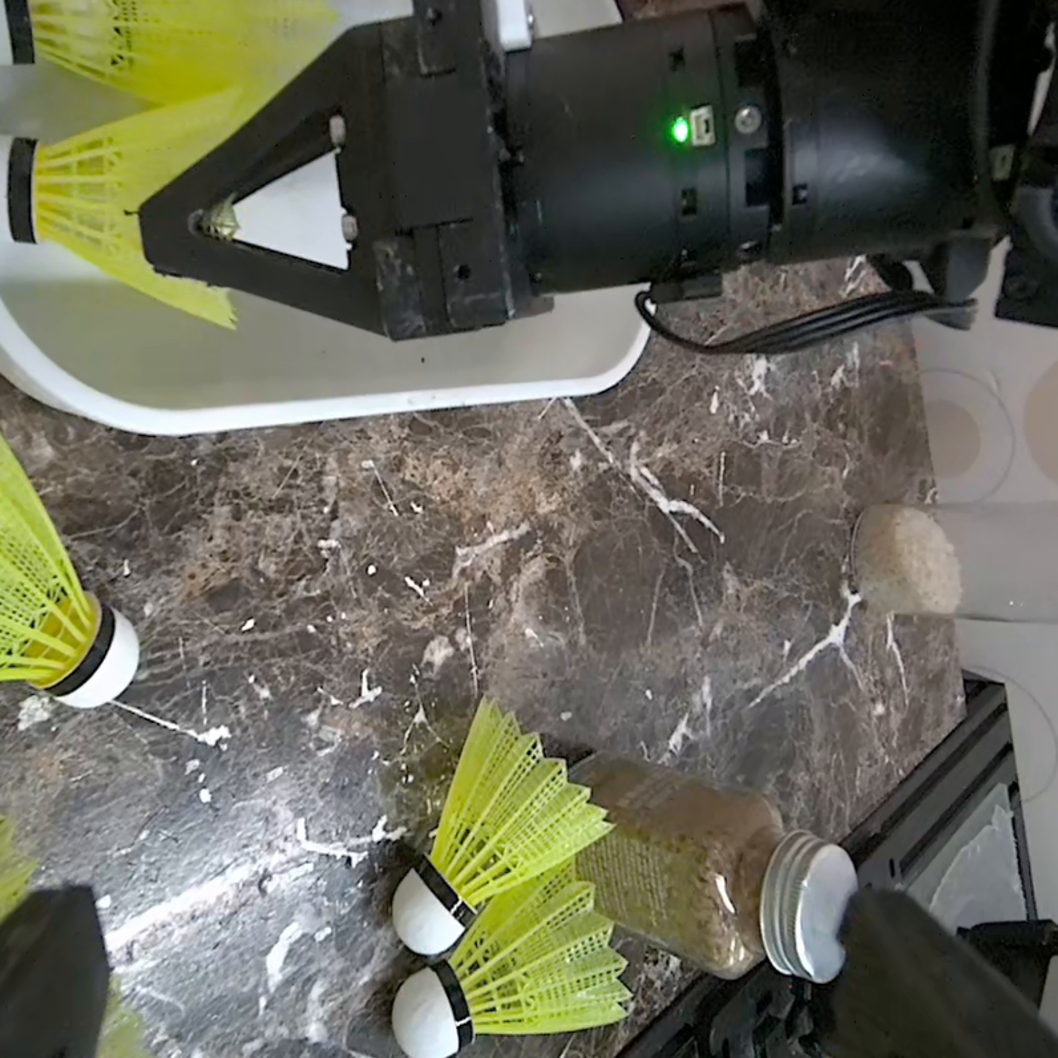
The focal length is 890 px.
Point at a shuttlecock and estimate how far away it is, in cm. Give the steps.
Pixel: (519, 827)
Opposite edges: (393, 895), (551, 761)
Size in pixels = √((551 - 393)² + (895 - 761)²) = 207 px
Real size ≈ 7.3 cm
Distance from the camera = focal length × real size / size in pixels = 890 × 7.3 / 207 = 31.4 cm
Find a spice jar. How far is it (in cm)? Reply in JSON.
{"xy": [731, 887], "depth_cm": 31.0}
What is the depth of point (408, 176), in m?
0.177
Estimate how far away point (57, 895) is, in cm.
8.9
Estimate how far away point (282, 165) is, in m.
0.226
